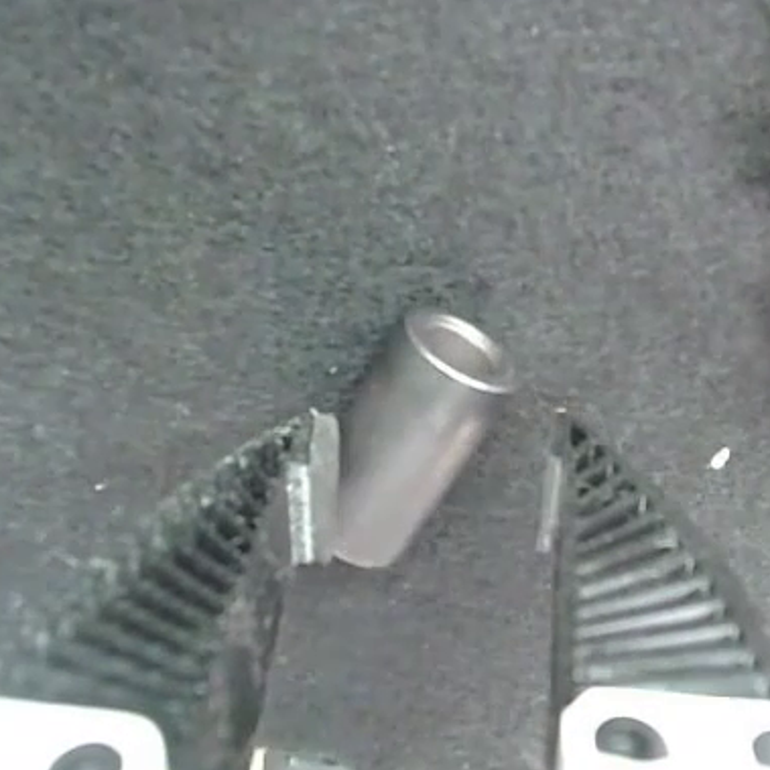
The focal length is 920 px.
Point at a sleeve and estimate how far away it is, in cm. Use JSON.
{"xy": [413, 458], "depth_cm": 12.9}
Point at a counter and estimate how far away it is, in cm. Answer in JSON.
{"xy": [27, 133], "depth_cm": 11.9}
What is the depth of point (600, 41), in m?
0.115
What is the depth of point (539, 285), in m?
0.132
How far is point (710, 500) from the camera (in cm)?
15.3
